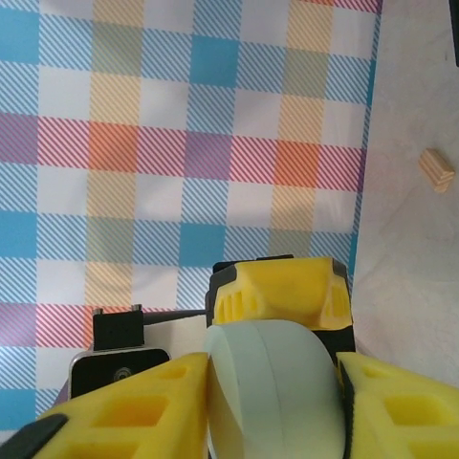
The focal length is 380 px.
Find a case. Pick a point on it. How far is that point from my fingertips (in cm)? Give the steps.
Where the fingertips would meet: at (274, 372), depth ≈ 9.3 cm
Case: at (273, 383), depth ≈ 7.8 cm
Forward = object depth - fingertip depth = 7.8 - 9.3 = -1.5 cm
Right of the fingertips ≈ 0.0 cm
Down from the fingertips ≈ -0.3 cm
Total distance = sqrt(forward^2 + right^2 + down^2) = sqrt((-1.5)^2 + 0.0^2 + (-0.3)^2) = 1.5 cm
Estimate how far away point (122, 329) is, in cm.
17.3
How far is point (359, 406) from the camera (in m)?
0.071
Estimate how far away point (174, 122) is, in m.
0.704
